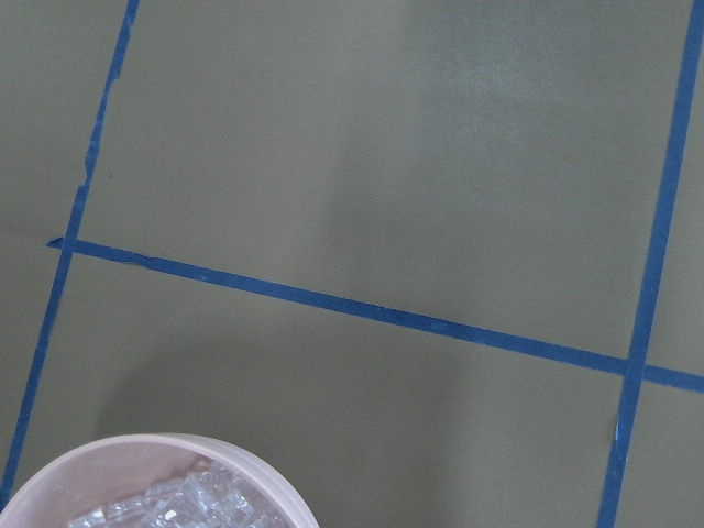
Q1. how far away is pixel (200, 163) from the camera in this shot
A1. 0.374 meters

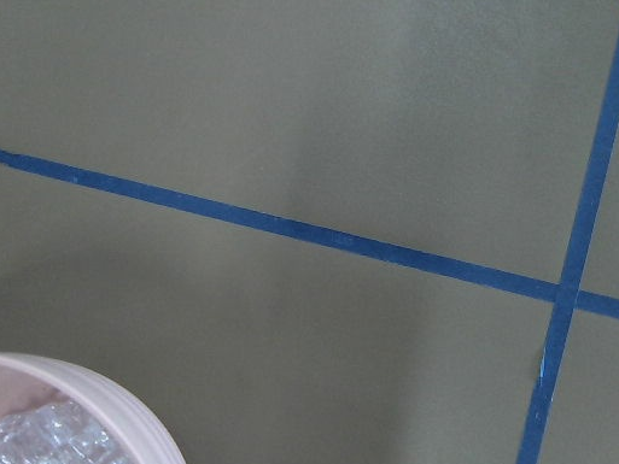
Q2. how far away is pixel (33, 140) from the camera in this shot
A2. 0.349 meters

